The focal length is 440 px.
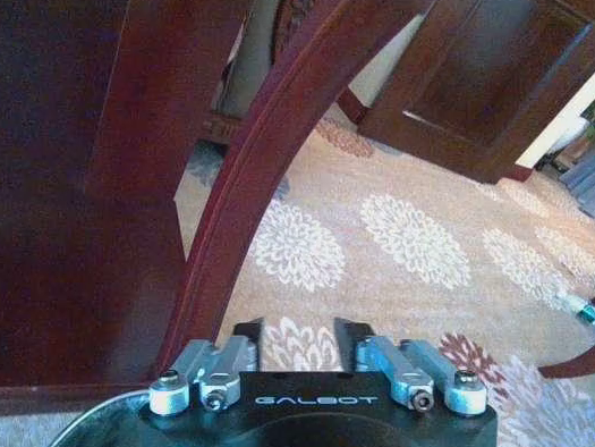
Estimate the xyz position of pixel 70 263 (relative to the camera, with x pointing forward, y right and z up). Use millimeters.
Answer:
(725, -380, -68)

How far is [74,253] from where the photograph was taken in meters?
0.741

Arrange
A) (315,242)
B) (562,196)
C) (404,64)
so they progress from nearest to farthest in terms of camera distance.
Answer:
(315,242), (404,64), (562,196)

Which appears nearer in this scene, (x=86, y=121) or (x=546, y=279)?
(x=86, y=121)

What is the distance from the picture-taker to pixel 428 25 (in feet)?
5.925

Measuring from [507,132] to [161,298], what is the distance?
6.379 ft

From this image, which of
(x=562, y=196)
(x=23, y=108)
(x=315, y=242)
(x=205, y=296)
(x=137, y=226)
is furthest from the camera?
(x=562, y=196)

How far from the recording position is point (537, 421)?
110.1cm

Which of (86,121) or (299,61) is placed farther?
(86,121)

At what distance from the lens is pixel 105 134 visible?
786 millimetres

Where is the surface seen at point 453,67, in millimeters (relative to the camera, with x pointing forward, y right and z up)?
(1917, 664, 663)

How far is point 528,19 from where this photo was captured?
5.990 ft

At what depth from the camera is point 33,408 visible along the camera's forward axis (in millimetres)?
586

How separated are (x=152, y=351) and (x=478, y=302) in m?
1.073

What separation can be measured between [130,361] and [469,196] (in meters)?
1.804

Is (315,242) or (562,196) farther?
(562,196)

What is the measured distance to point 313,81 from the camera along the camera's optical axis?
0.429 metres

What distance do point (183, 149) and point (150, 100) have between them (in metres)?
0.120

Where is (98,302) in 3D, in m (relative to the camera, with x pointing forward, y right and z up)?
(0.699, -0.322, -0.127)

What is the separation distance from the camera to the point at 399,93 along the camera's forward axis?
1.967 m

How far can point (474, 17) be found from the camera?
1.795 m

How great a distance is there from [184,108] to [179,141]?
0.231 ft

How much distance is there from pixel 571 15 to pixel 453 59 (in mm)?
479
